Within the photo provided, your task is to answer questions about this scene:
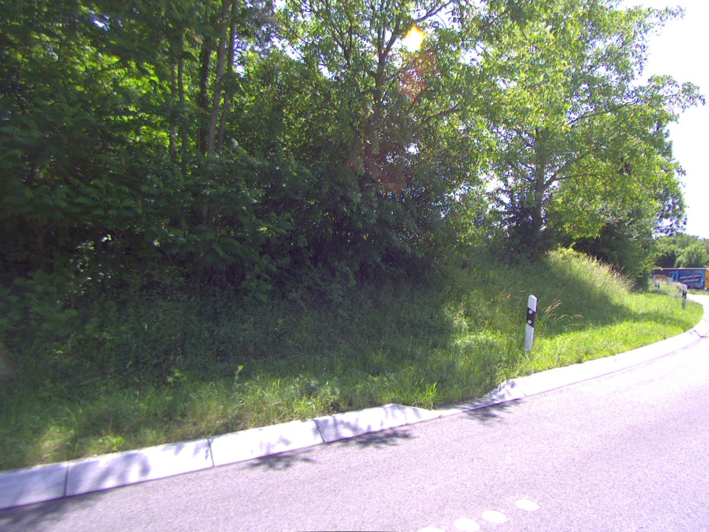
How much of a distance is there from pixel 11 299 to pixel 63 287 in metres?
0.64

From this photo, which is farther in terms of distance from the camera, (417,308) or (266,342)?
(417,308)

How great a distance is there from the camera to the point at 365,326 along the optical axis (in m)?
8.65

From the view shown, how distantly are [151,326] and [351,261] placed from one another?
4.00 metres

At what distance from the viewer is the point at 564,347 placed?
25.1 feet

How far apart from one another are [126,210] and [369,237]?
17.4ft

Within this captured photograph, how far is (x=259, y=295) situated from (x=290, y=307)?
30.1 inches

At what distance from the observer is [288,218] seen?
8618 mm

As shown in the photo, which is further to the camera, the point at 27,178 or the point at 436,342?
the point at 436,342

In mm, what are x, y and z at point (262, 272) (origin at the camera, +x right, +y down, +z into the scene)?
(-1698, 116, 8053)

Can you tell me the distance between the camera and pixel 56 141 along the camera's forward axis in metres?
5.79

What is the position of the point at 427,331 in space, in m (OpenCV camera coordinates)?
(1.54, 1.33, 9.17)

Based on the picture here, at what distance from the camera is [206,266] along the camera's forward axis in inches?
318

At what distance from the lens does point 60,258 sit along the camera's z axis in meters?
6.90

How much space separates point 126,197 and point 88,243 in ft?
4.99

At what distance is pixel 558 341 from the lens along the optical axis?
7.13 meters

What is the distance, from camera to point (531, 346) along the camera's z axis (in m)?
7.17

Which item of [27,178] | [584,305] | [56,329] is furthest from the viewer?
[584,305]

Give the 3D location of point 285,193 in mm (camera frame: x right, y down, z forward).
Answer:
(-1215, -1219, 7610)

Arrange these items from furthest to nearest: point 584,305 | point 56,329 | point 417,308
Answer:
point 584,305 > point 417,308 > point 56,329

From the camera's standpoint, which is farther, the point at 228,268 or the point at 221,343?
the point at 228,268

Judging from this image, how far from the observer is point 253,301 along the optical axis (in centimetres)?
818

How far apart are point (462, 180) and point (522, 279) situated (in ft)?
19.8
